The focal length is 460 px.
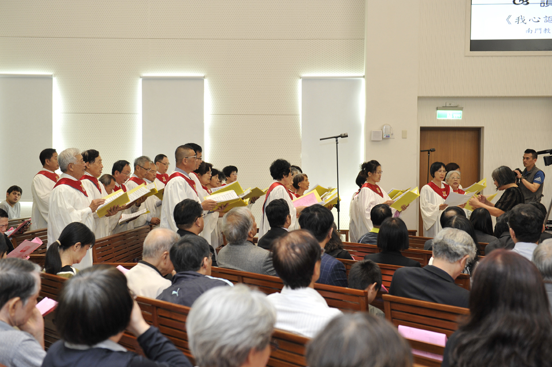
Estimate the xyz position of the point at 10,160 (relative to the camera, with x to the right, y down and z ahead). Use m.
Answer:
(-4.37, -0.38, 7.65)

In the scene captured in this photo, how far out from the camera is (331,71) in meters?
7.67

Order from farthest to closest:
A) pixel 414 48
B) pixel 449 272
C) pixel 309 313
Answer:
pixel 414 48, pixel 449 272, pixel 309 313

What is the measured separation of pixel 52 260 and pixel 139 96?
219 inches

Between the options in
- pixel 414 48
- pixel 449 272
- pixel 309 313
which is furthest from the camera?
pixel 414 48

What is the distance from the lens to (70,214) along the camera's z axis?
160 inches

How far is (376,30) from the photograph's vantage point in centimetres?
726

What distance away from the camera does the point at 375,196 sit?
5.93 m

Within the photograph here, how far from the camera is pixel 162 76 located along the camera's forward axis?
302 inches

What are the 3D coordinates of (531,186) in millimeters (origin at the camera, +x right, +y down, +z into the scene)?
(3490, 43, 6337)

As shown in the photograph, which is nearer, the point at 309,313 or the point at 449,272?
the point at 309,313

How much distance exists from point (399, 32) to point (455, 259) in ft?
19.1

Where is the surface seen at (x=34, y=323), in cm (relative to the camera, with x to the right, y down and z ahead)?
(-93, 54, 178)

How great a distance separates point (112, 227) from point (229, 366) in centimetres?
427

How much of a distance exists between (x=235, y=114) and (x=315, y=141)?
1.40 meters

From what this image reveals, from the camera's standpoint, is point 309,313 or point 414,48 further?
point 414,48

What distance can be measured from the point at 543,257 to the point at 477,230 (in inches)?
75.7

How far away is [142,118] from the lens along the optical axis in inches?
302

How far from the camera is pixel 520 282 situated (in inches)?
50.4

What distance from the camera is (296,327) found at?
1730mm

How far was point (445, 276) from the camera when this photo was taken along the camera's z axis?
7.04ft

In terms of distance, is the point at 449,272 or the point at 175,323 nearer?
the point at 175,323

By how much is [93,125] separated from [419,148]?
5383mm
